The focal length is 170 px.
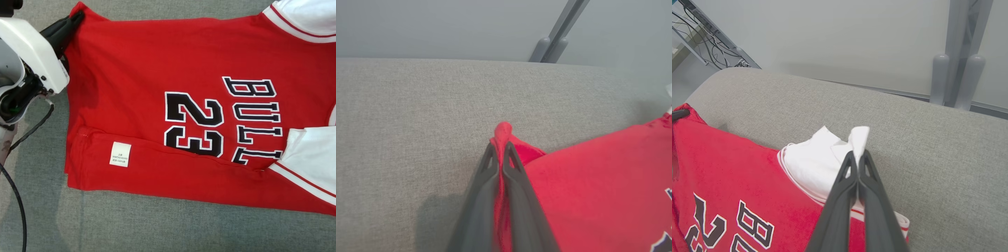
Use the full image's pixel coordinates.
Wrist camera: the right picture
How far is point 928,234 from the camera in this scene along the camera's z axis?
143mm

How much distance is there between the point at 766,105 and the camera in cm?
35.2

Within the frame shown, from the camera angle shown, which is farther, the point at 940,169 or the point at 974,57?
the point at 974,57

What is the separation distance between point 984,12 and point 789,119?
40.7 cm

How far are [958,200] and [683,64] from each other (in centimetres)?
229.0

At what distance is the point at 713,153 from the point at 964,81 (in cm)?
55.8

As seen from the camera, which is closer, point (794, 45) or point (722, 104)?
point (722, 104)

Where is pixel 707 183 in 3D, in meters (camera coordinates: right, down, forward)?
(-0.203, 0.088, 0.268)

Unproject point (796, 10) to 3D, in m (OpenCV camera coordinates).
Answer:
(-0.128, -0.343, 0.545)

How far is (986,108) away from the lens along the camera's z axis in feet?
1.38

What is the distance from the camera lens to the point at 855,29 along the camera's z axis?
486 mm

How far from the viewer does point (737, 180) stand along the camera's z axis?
9.86 inches

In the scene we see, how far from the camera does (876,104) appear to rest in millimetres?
257

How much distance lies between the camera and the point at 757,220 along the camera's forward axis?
0.21m

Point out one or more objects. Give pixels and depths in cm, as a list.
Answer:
- grey metal post [958, 69]: 40.8 cm

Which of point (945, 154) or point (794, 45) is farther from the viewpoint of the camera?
point (794, 45)

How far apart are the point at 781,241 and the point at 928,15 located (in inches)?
18.54

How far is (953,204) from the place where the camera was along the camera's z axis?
0.15 metres
